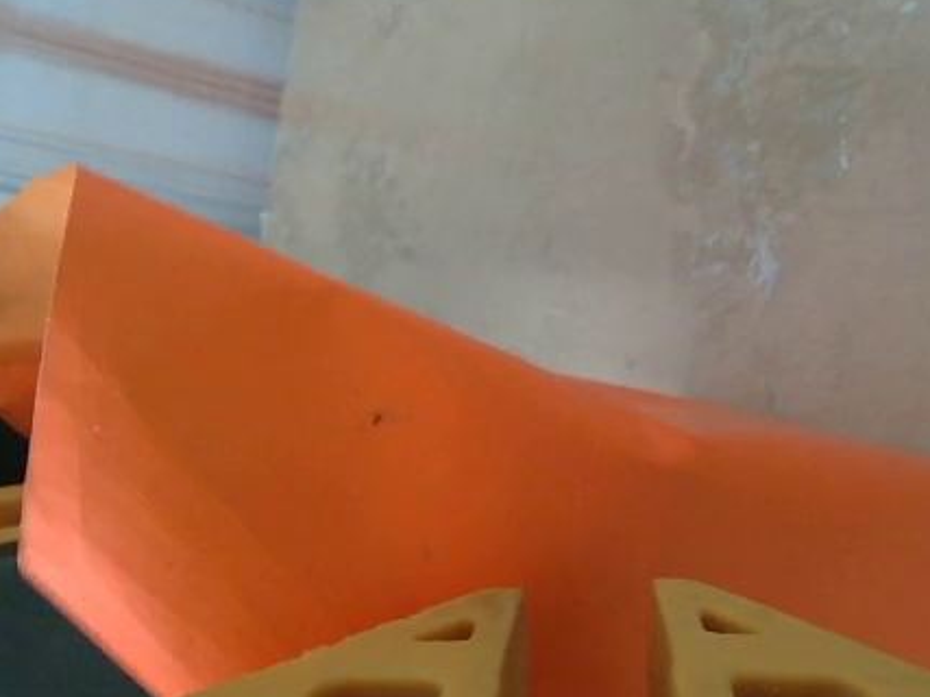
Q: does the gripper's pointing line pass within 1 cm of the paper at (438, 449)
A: no
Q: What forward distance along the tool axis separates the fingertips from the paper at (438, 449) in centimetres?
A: 1.1 cm
